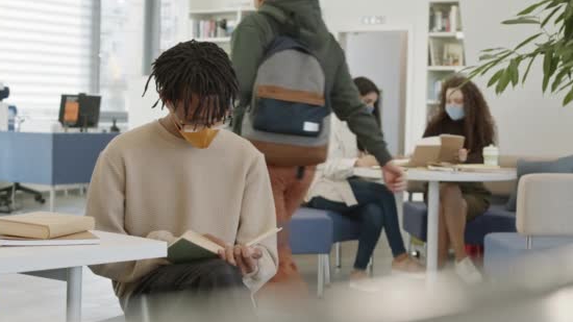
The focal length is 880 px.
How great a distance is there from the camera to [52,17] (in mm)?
11306

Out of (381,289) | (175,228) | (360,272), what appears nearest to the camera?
(381,289)

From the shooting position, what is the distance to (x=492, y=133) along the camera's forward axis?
554 cm

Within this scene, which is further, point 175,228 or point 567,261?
point 175,228

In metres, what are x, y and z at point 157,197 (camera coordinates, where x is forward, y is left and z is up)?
(2.17, 0.32, -0.09)

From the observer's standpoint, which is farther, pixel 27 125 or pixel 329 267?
pixel 27 125

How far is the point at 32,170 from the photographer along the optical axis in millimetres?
7814

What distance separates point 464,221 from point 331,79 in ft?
7.57

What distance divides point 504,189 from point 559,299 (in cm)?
577

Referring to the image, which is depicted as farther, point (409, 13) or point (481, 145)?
point (409, 13)

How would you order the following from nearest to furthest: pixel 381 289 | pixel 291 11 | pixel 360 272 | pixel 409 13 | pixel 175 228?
1. pixel 381 289
2. pixel 175 228
3. pixel 291 11
4. pixel 360 272
5. pixel 409 13

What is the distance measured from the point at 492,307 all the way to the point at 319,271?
4417mm

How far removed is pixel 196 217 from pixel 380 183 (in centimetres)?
334

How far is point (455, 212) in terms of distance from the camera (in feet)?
17.3

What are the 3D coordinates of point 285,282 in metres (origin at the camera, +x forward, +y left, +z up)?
(3.22, 0.00, -0.45)

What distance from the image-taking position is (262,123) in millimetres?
3122

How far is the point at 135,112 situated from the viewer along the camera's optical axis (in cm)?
859

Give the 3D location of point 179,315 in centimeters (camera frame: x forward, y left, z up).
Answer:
(27, 3, -5)

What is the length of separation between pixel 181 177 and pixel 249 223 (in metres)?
0.21

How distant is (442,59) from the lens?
33.7 ft

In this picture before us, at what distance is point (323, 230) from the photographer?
15.3 ft

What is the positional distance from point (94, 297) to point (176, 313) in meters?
4.59

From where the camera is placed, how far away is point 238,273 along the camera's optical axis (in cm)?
209
